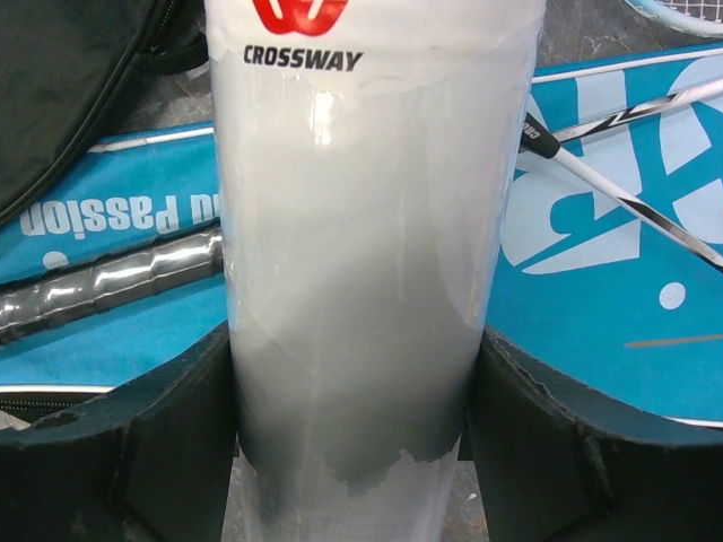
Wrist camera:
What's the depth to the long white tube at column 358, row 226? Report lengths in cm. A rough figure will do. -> 8 centimeters
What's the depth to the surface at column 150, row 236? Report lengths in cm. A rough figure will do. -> 23 centimeters
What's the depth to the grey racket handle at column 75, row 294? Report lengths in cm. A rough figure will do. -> 20 centimeters
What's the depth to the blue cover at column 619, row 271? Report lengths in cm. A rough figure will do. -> 27 centimeters
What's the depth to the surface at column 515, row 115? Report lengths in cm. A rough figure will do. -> 8 centimeters
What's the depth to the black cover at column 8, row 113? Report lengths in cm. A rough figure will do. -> 20 centimeters
